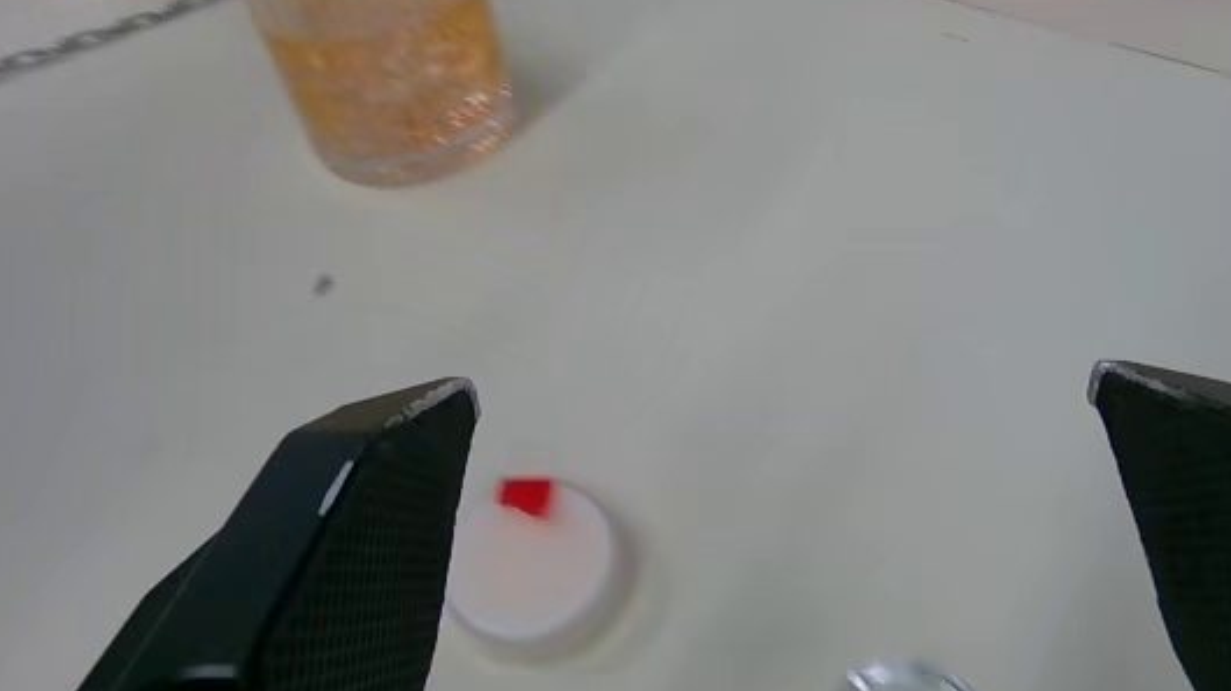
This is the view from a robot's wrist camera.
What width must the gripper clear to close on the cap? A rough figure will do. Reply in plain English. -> 34 millimetres or so.
